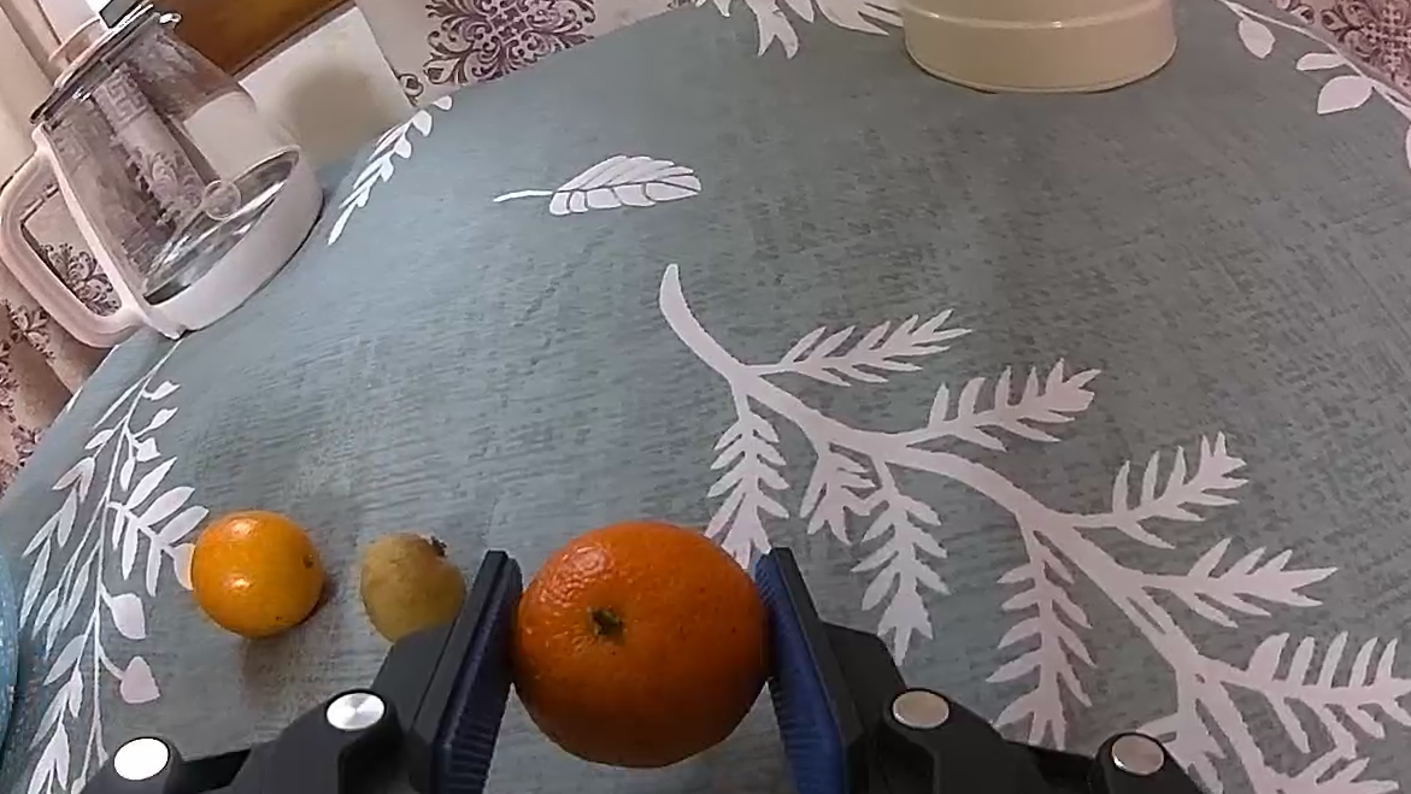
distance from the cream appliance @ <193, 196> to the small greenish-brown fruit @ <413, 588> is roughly 14.5 inches
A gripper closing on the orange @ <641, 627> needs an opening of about 1.4 inches.
